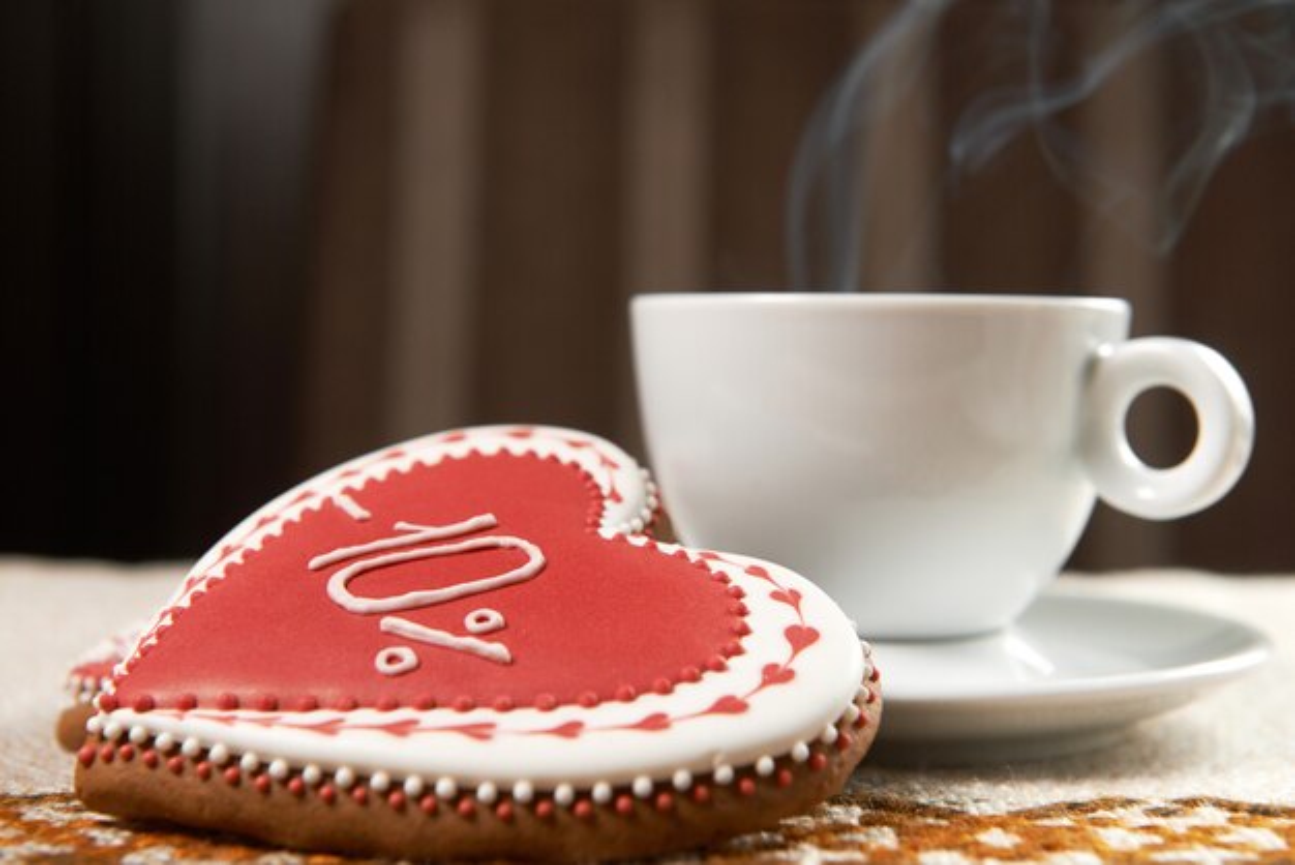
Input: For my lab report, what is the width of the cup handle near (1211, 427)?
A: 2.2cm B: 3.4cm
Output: B: 3.4cm
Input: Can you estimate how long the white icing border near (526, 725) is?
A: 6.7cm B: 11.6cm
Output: B: 11.6cm
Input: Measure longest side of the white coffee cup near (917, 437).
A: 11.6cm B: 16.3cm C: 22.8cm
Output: A: 11.6cm
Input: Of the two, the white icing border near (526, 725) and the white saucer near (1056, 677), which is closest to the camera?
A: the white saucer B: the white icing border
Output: B: the white icing border
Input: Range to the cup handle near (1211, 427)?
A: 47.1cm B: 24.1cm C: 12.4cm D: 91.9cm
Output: A: 47.1cm
